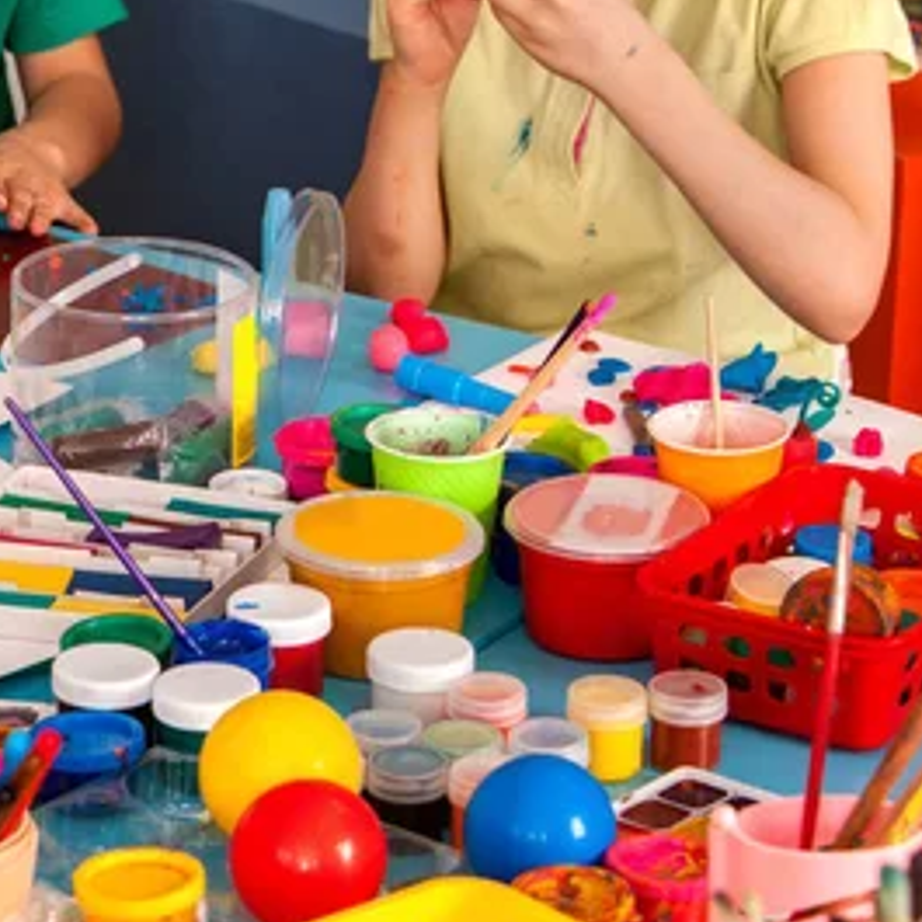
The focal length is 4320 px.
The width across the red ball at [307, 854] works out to six centimetres.
